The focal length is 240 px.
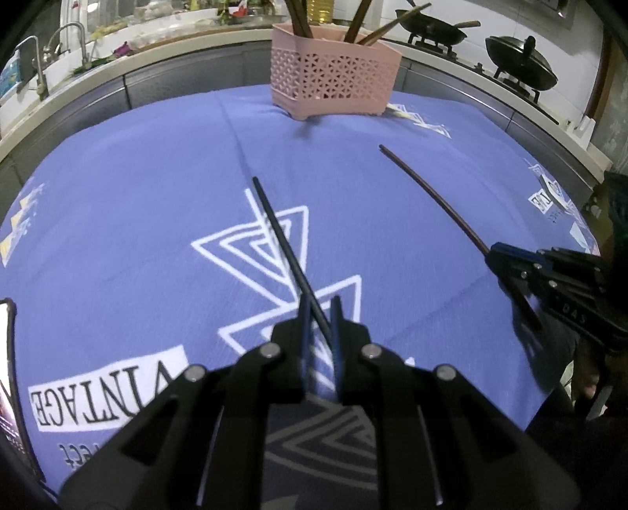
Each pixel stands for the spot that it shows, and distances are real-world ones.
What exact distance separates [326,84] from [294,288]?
0.783ft

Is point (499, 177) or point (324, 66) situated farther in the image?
point (499, 177)

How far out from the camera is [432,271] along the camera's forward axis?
0.157 m

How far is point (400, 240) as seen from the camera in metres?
0.168

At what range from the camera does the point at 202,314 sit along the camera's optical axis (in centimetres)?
11.7

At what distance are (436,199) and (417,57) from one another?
0.698 meters

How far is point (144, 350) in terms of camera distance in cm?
9.7

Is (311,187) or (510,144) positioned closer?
(311,187)

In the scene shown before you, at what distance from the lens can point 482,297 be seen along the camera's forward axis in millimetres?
149

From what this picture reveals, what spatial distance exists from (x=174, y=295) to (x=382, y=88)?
1.113 ft

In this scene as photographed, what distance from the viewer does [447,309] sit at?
0.141 meters

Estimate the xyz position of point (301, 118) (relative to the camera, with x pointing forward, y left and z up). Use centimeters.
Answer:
(26.1, 2.0, 15.5)

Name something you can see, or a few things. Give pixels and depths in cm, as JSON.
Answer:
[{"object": "thin black chopstick", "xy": [283, 243], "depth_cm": 14.9}, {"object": "pink plastic lattice basket", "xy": [334, 88], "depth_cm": 24.7}]

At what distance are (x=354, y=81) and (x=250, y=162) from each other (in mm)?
176

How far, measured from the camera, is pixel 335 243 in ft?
0.519

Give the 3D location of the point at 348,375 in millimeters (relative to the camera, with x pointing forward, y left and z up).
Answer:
(71, -10, -42)

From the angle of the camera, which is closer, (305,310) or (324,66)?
(305,310)

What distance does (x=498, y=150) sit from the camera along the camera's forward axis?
13.46 inches
